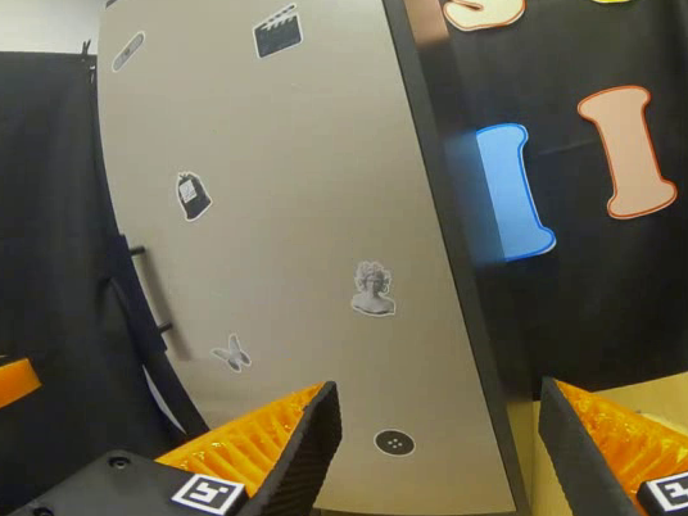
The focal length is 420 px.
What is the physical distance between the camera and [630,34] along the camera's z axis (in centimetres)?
52.4

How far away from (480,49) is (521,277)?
20.21 inches

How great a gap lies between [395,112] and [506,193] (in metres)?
0.504

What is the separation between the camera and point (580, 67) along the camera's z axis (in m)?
0.589

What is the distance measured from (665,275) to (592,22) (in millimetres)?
592

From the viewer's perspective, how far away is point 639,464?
73 mm

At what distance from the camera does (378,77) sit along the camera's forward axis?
248 millimetres

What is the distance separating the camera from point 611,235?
2.131 ft

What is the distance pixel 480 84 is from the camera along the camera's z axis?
0.671m

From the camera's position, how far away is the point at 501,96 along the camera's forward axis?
0.664 meters

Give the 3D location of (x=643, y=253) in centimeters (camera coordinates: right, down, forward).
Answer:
(56.2, 0.4, 63.1)

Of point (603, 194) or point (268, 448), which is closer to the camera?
point (268, 448)

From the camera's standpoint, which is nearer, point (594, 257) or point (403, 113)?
point (403, 113)

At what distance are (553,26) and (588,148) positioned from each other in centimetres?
28.5

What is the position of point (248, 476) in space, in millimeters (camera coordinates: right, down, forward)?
(-28, 64, 92)

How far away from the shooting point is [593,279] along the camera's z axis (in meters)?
0.684

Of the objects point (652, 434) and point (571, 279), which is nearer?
point (652, 434)
